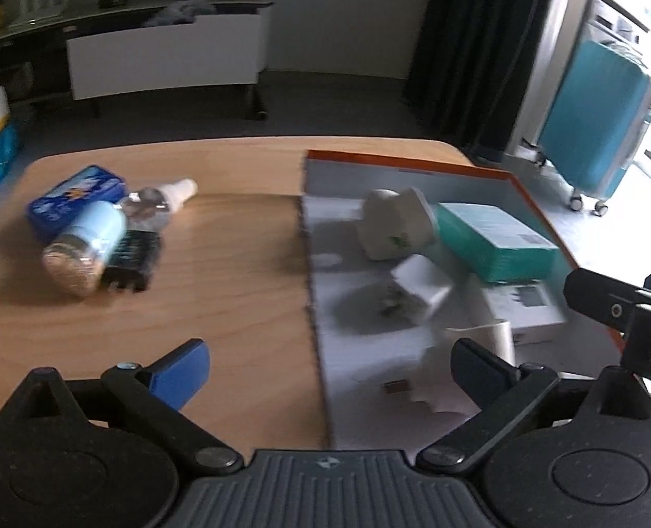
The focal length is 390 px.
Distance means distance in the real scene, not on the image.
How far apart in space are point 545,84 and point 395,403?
165.1 centimetres

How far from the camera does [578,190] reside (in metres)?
1.167

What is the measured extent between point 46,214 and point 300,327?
229 mm

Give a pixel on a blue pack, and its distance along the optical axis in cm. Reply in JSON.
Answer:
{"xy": [75, 202], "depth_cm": 27.1}

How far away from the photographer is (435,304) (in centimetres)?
26.0

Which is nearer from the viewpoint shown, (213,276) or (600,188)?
(213,276)

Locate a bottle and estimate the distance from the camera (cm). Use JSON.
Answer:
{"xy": [85, 248], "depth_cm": 23.0}

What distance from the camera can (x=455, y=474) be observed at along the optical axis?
0.057 metres

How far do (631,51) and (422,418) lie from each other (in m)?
1.980

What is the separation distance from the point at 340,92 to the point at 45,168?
137.7 cm

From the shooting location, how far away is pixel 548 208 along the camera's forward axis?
116.9 centimetres

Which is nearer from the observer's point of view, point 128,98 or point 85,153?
point 85,153

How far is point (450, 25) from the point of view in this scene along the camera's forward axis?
3.807 ft

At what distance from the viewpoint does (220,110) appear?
4.174ft

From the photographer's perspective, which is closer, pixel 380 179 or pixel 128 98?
pixel 380 179

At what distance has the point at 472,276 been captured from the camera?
0.281 meters

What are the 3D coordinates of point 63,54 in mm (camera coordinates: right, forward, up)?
(-988, 1043, 780)

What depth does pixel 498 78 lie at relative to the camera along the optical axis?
3.397ft

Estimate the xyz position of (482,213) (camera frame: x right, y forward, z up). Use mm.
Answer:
(138, 318, 44)
